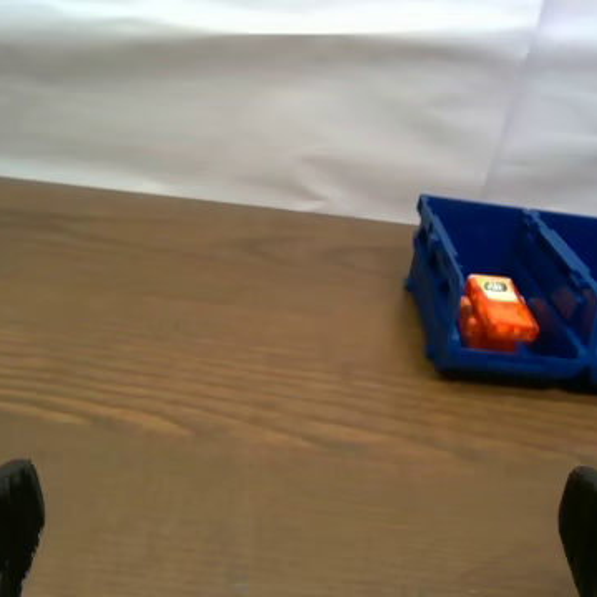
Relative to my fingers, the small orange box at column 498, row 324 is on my right.
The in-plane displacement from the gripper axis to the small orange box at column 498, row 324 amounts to 0.13 metres right and 0.11 metres down.
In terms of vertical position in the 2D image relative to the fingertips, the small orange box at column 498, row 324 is further up.
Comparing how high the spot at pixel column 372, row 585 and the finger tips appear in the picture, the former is lower.
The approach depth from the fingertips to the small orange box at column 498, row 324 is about 0.27 metres.
